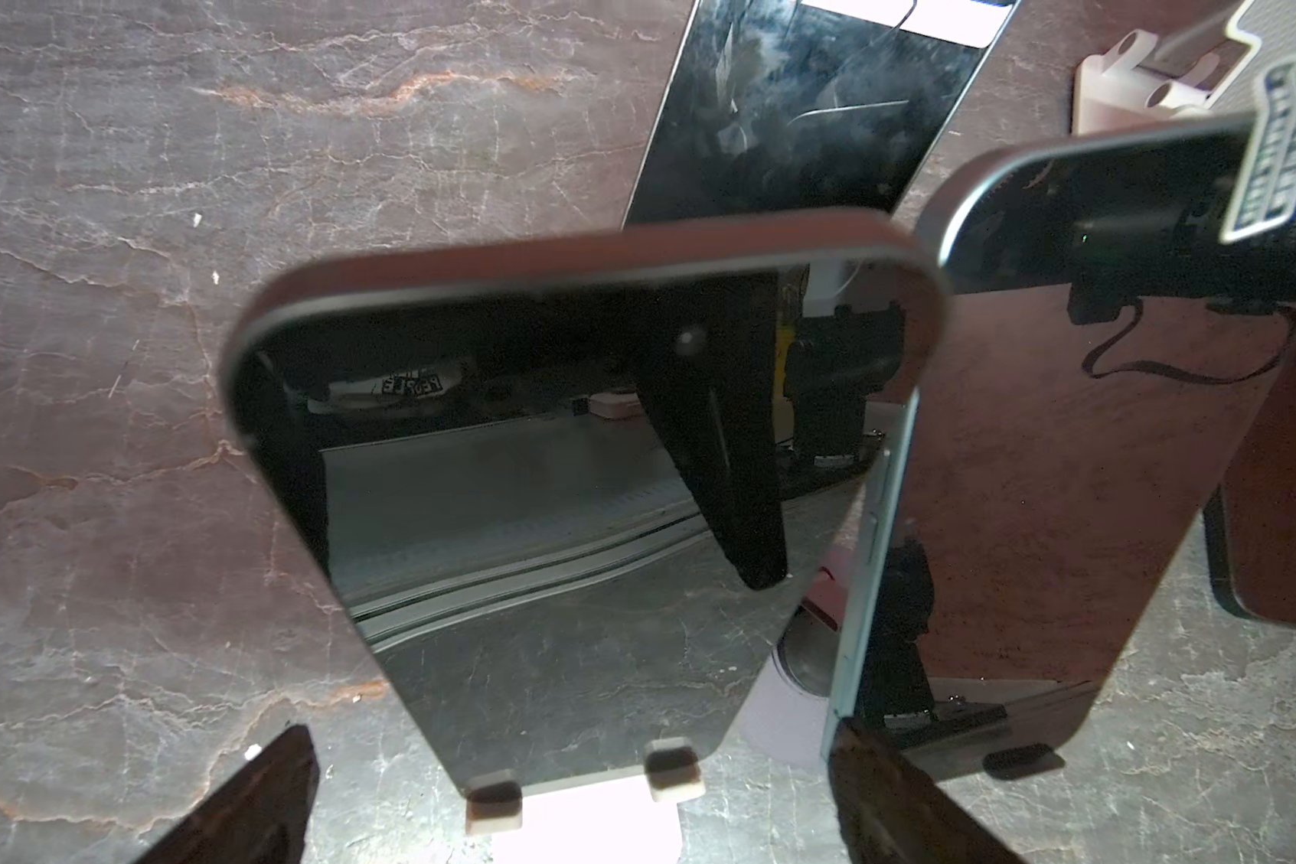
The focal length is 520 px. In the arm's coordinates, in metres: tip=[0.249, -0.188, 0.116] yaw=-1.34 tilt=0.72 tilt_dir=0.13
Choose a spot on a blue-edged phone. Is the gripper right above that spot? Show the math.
Blue-edged phone: at (1052, 492)
Where the gripper would land: (561, 730)
Error right in the image: about 0.091 m
Error up in the image: about 0.043 m
Image right, in the arm's axes = (cos(yaw), sin(yaw)) = (cos(-1.34), sin(-1.34)) = (0.229, -0.973)
Image up, in the arm's axes = (-sin(yaw), cos(yaw)) = (0.973, 0.229)
Move = error right * image right + error up * image up = 0.091 * (0.229, -0.973) + 0.043 * (0.973, 0.229) = (0.063, -0.079) m
New position = tip + move = (0.249, -0.188) + (0.063, -0.079) = (0.312, -0.267) m
Length of the move = sqrt(0.063^2 + (-0.079)^2) = 0.101 m
Lined up (within 0.02 m)? 0.101 >= 0.02, so no
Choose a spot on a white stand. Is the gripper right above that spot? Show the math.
White stand: at (591, 818)
Where the gripper would land: (561, 730)
Error right in the image: about 0.017 m
Error up in the image: about -0.046 m
Image right, in the arm's axes = (cos(yaw), sin(yaw)) = (cos(-1.34), sin(-1.34)) = (0.229, -0.973)
Image up, in the arm's axes = (-sin(yaw), cos(yaw)) = (0.973, 0.229)
Move = error right * image right + error up * image up = 0.017 * (0.229, -0.973) + (-0.046) * (0.973, 0.229) = (-0.041, -0.027) m
New position = tip + move = (0.249, -0.188) + (-0.041, -0.027) = (0.208, -0.215) m
Length of the move = sqrt((-0.041)^2 + (-0.027)^2) = 0.049 m
Lined up (within 0.02 m)? 0.049 >= 0.02, so no
